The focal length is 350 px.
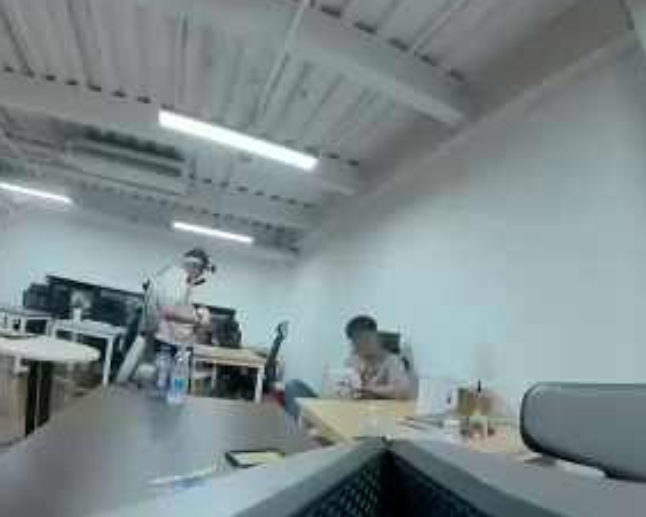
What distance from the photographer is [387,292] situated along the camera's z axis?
318.2cm

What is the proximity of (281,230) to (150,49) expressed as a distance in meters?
3.841

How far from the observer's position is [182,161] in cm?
430.3

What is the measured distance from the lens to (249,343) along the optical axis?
18.053ft

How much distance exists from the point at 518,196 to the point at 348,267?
2.422 m

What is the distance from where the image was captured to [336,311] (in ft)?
13.736

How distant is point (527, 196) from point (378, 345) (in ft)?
4.746

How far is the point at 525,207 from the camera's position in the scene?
1836 mm

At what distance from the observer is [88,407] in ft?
3.441

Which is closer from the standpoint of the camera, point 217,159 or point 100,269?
point 217,159

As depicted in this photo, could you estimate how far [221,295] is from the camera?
5457 millimetres

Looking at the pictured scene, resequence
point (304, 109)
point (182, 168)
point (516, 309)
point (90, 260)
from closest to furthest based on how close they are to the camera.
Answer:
point (516, 309), point (304, 109), point (182, 168), point (90, 260)

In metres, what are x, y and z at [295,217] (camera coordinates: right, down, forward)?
(-0.449, -0.664, 5.596)

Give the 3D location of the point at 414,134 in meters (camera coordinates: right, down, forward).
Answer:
(0.836, -1.180, 3.067)

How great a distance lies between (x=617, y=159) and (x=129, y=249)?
601.4 centimetres

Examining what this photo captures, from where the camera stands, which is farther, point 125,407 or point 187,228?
point 187,228

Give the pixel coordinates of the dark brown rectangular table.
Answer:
[77, 463]

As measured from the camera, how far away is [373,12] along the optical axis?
1961 millimetres
